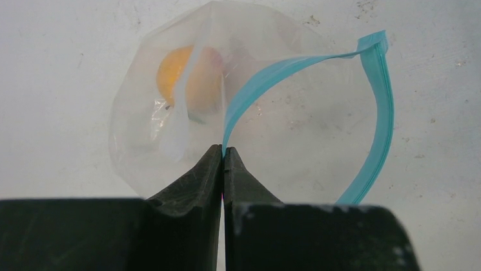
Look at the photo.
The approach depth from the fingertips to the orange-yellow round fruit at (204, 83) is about 18 cm.
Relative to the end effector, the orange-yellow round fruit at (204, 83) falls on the left.
